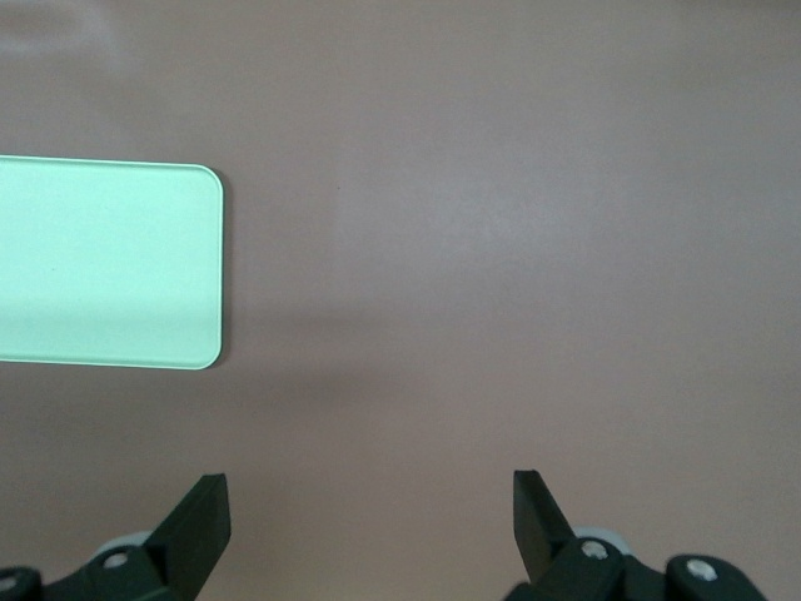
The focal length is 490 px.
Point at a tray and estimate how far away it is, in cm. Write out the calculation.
Location: (113, 243)
Endpoints: (106, 364), (114, 161)
Size in pixels = √((114 - 106)² + (364 - 161)²) = 203 px
Physical size ≈ 26.6 cm
Distance from the camera = focal length × physical size / size in pixels = 490 × 26.6 / 203 = 64.2 cm
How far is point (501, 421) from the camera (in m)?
0.654
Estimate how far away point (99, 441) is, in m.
0.655
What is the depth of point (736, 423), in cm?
65.6
